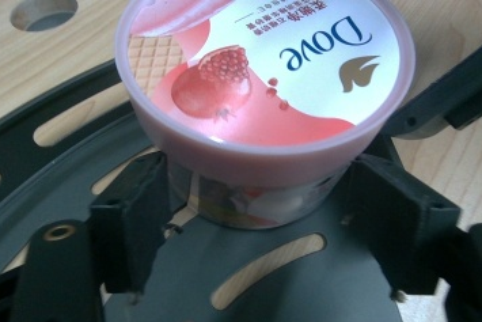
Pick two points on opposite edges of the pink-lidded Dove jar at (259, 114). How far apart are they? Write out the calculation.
Physical size ~ 7.2 cm
Opposite edges: (137, 114), (390, 114)
Size in the image = 390 - 137 = 253 px
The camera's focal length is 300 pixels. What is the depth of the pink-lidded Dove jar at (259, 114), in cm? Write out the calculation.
Distance from the camera = focal length * physical size / size in the image = 300 * 7.2 / 253 = 8.5 cm
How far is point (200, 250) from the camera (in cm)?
13.3
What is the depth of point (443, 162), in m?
0.16
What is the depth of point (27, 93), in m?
0.18
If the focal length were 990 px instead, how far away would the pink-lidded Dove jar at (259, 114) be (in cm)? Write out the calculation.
Distance from the camera = focal length * physical size / size in the image = 990 * 7.2 / 253 = 28.2 cm
